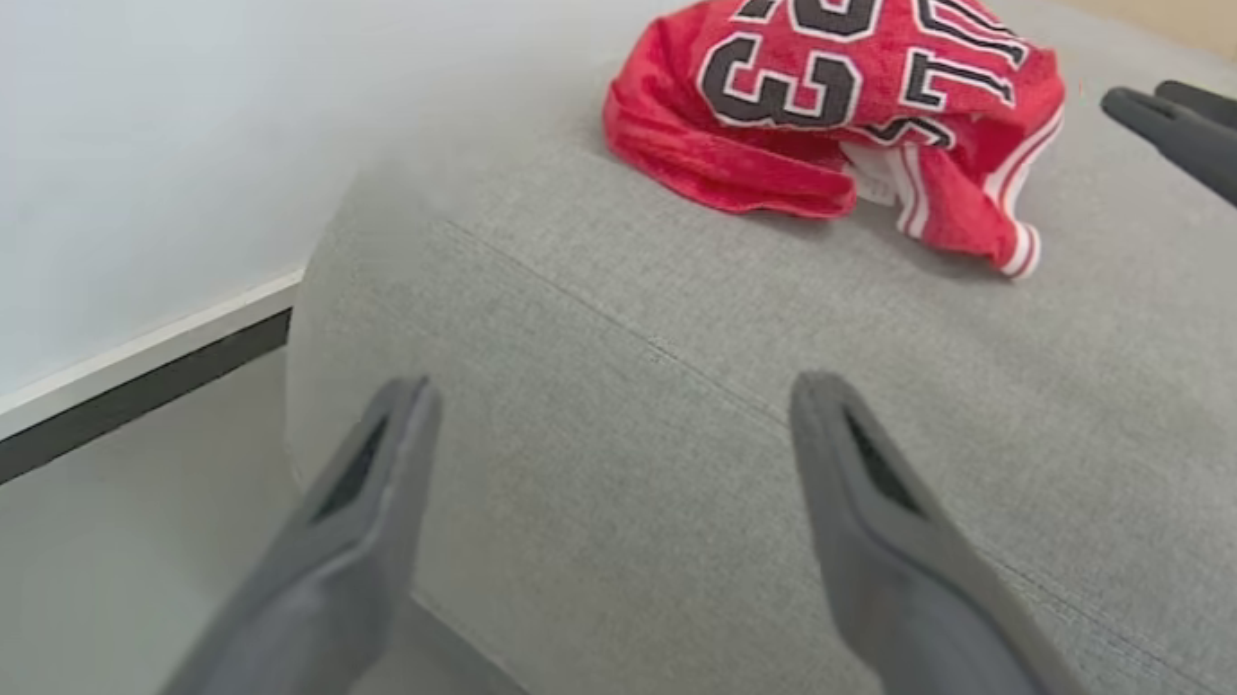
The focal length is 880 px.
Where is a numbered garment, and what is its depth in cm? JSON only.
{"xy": [844, 94], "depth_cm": 41.0}
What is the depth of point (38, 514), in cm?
61.6
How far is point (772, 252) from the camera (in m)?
0.417
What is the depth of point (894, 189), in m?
0.446
